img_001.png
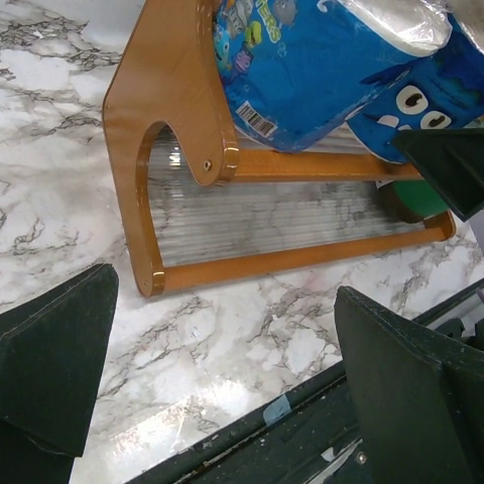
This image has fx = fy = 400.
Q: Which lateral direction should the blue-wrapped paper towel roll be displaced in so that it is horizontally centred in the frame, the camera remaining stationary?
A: left
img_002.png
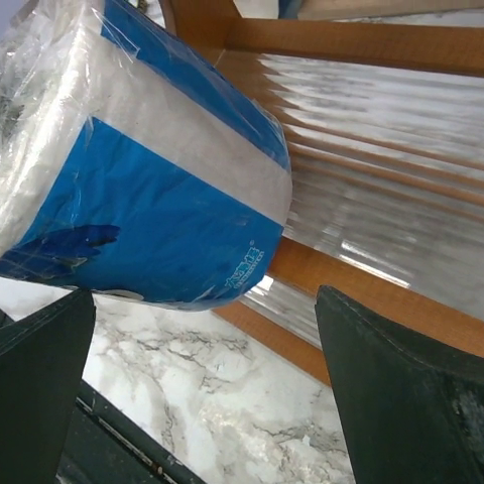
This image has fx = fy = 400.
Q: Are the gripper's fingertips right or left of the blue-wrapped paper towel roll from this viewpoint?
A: right
